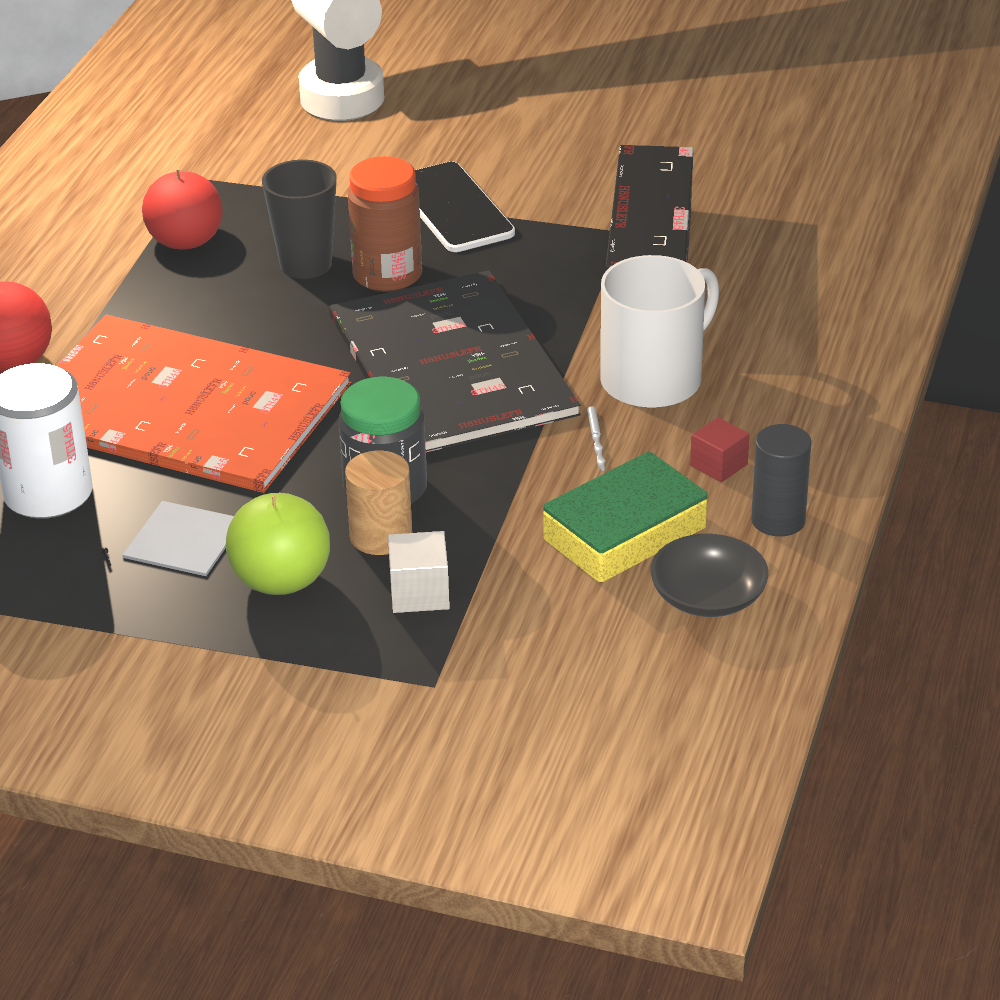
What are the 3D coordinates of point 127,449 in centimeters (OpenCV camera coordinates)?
(-31.5, -4.3, 212.5)

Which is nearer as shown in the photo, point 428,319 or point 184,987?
point 428,319

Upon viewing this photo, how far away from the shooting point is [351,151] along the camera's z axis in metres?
2.524

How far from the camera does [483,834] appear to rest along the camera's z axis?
177.9cm

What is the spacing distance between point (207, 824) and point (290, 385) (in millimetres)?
519

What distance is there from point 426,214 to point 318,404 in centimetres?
32.3

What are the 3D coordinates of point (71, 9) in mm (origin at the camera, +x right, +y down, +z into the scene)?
(-749, -857, 4387)

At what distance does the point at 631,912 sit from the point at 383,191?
79.7 cm

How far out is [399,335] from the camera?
88.46 inches

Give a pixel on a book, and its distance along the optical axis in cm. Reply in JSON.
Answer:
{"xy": [197, 401], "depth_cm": 217.4}

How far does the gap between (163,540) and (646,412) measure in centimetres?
43.5

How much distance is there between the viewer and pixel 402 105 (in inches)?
102.18

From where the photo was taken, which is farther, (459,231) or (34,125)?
(34,125)

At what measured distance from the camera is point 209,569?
2010 mm

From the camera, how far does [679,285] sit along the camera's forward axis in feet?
7.184

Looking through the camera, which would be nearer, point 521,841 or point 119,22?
point 521,841

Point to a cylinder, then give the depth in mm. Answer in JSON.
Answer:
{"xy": [781, 480], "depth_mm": 1998}

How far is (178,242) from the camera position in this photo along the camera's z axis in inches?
92.73

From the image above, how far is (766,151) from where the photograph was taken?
2510 millimetres
